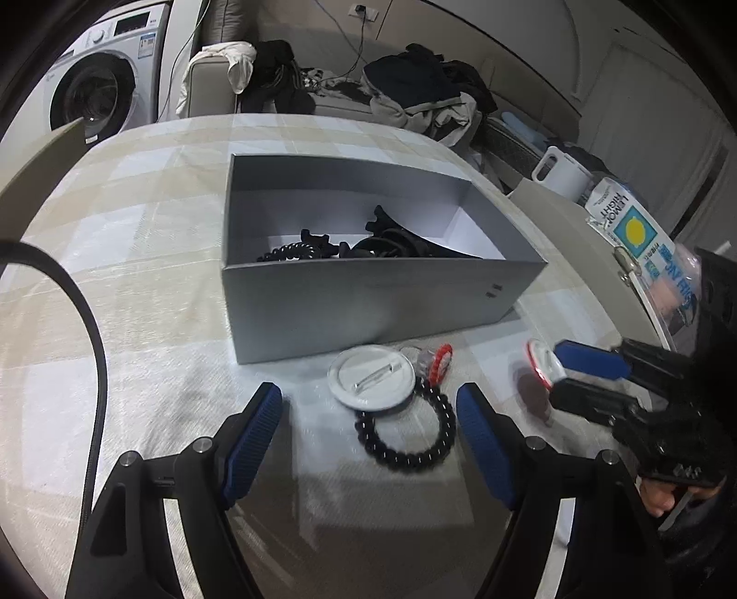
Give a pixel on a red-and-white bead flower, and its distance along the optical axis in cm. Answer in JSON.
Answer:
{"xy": [441, 361], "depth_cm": 13.8}

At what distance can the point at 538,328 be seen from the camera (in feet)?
0.709

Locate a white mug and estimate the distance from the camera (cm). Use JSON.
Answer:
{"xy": [561, 172], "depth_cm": 68.6}

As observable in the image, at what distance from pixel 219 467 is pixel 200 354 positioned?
0.256 feet

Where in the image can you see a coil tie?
(295,251)

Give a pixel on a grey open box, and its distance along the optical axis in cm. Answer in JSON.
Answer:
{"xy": [369, 305], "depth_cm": 12.3}

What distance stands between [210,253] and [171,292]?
40 mm

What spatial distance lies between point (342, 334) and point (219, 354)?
0.064m

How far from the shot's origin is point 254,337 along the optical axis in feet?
0.372

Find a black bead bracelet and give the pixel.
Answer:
[406,437]

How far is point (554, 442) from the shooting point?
14.7 cm

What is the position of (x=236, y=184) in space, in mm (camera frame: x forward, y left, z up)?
(142, 78, 77)

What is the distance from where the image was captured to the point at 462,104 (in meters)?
1.006

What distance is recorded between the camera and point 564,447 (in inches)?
5.75

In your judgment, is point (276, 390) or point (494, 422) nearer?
point (494, 422)

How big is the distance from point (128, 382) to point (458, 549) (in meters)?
0.178

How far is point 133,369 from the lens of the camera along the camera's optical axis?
0.104 meters

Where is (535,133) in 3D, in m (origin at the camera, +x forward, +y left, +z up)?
(1.528, -1.255, 1.361)

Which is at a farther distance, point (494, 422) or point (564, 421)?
point (564, 421)

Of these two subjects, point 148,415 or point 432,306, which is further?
point 432,306

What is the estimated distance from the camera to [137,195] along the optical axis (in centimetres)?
17.8

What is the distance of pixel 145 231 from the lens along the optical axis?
6.18 inches
